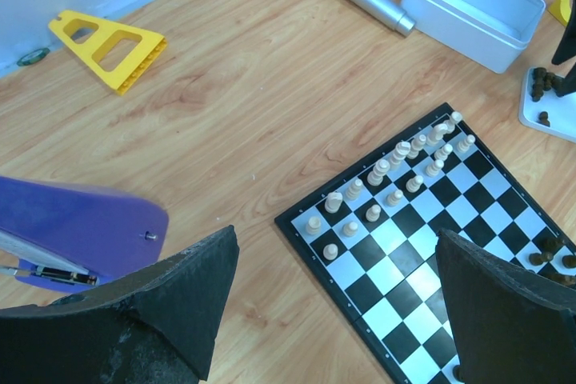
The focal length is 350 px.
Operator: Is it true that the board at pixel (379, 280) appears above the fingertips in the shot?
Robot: No.
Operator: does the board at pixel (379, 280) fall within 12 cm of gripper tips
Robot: No.
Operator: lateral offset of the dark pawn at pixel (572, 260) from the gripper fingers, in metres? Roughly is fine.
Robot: 0.28 m to the right.
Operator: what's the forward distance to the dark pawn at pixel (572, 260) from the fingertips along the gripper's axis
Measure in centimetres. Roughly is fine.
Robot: Roughly 12 cm.
